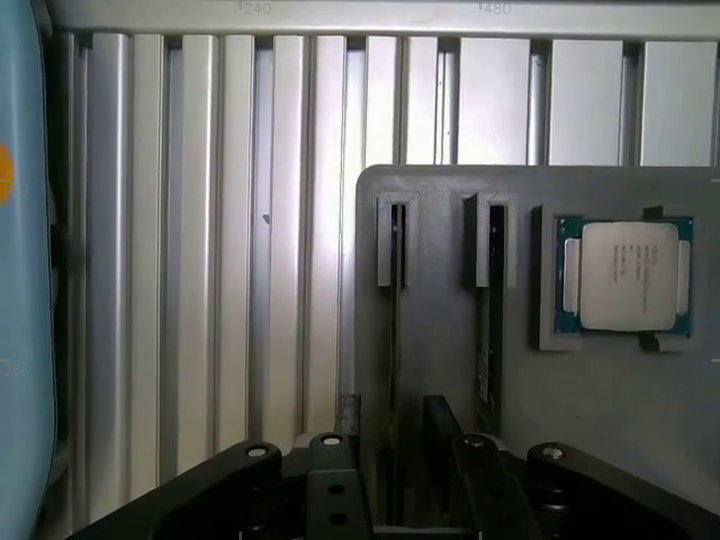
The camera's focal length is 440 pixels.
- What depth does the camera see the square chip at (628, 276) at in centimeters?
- The square chip at (628, 276) appears at a camera distance of 17.1 cm.
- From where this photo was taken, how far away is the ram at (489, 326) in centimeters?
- The picture puts the ram at (489, 326) at a depth of 17.8 cm.
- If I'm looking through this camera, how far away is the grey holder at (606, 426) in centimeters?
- The estimated depth of the grey holder at (606, 426) from the camera is 18.5 cm.
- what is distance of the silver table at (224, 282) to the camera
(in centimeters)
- Along the camera's viewing axis, the silver table at (224, 282) is 19.9 cm out.
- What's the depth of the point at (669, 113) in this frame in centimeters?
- The camera's distance to the point at (669, 113) comes out to 19.0 cm.
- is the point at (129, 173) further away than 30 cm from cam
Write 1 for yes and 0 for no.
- 0
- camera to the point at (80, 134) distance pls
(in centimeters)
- The camera's distance to the point at (80, 134) comes out to 19.8 cm.
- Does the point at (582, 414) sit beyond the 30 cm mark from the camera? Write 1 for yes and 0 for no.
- 0
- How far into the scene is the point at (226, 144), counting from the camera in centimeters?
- The depth of the point at (226, 144) is 19.8 cm.
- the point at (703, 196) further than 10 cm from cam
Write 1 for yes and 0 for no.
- 1
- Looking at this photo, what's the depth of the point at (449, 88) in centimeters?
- The point at (449, 88) is at a depth of 19.4 cm.
